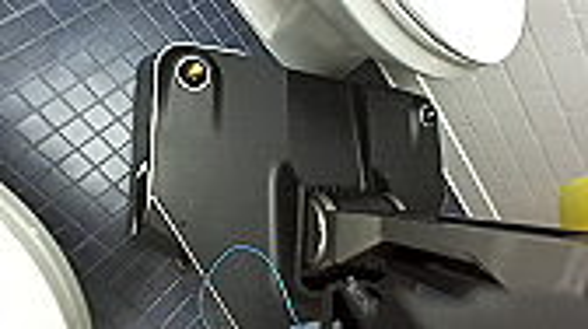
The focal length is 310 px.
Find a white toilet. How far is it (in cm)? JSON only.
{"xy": [439, 36], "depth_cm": 49.3}
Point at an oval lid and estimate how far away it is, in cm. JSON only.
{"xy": [474, 26], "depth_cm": 52.2}
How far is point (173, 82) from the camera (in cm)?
48.0
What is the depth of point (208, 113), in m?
0.504
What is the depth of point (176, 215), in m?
0.458
